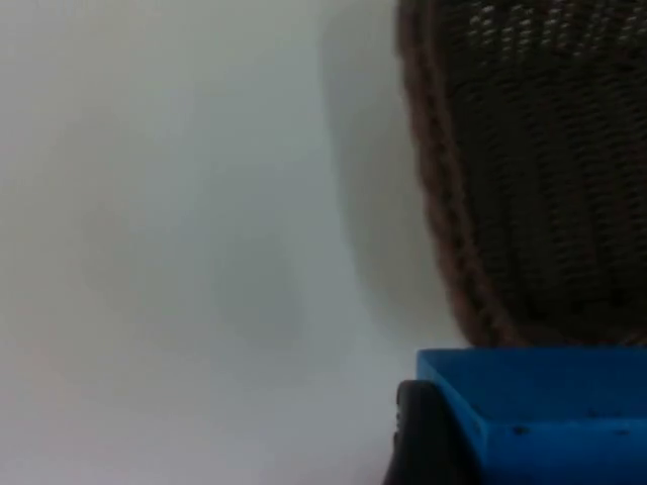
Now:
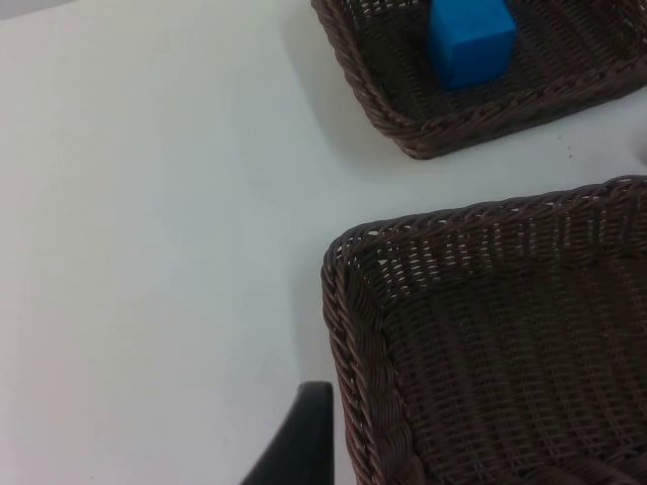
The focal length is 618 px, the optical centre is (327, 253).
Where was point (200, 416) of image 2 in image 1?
out of view
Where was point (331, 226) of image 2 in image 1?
[337, 424]
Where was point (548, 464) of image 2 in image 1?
out of view
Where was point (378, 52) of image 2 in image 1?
[464, 121]
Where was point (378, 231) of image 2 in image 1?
out of view
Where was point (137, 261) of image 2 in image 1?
[1, 434]
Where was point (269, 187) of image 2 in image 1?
[249, 327]
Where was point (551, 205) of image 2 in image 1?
out of view
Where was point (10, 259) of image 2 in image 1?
out of view
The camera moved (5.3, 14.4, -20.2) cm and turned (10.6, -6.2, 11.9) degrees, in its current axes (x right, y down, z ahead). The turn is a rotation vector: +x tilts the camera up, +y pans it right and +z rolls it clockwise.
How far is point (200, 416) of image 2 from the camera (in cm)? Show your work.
In image 1: out of view, so can't triangulate
Depth by eye ≈ 40.5 cm
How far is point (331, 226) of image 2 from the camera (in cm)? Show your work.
In image 1: (337, 424)
Lens distortion: small
Without the rotation = (337, 424) rotated by (-10.6, 6.2, -11.9) degrees = (458, 544)
Parallax in y = 544 - 226 = 318 px
Pixels from centre = 544 - 253 = 291 px
Depth = (focal length · move down - pixels from centre · move ahead) / parallax = (618 · 14.4 - 291 · (-20.2)) / 318 = (8899.2 - (-5878.2)) / 318 = 14777.4 / 318 = 46.5 cm
